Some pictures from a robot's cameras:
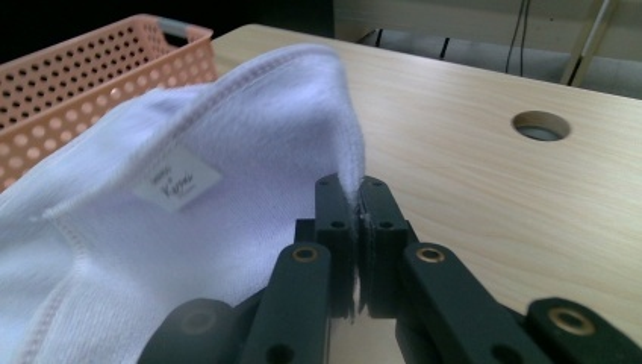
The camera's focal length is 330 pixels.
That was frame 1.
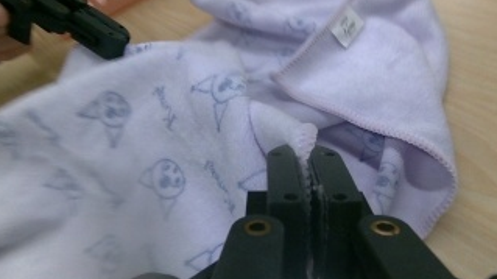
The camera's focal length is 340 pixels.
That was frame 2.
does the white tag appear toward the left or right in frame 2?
right
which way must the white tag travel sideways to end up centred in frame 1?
right
